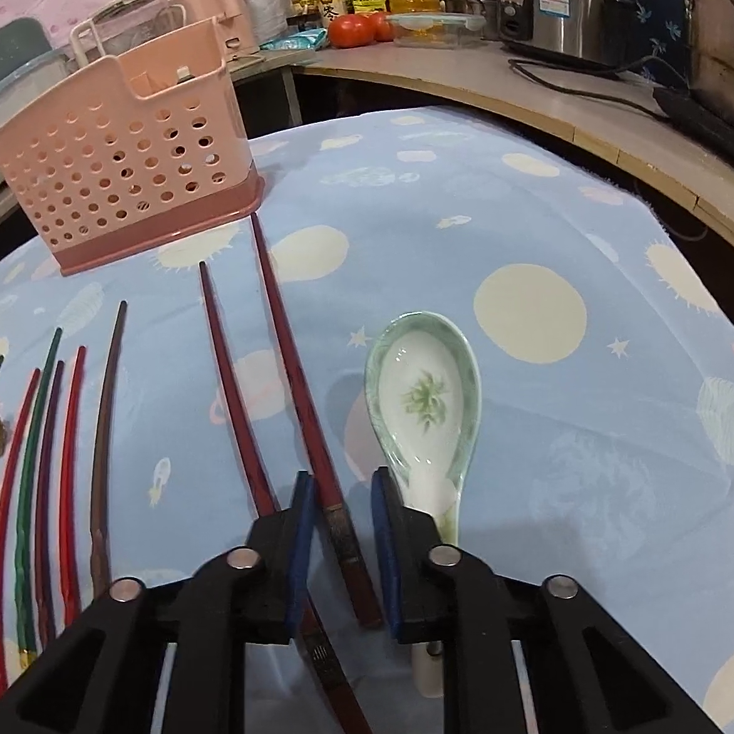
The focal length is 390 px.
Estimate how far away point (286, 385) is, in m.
0.155
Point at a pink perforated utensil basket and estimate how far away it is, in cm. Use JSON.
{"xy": [124, 161], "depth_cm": 19.0}
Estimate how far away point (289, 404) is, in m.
0.150
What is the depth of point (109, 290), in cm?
22.1
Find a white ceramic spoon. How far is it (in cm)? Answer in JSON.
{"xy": [423, 381], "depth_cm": 13.7}
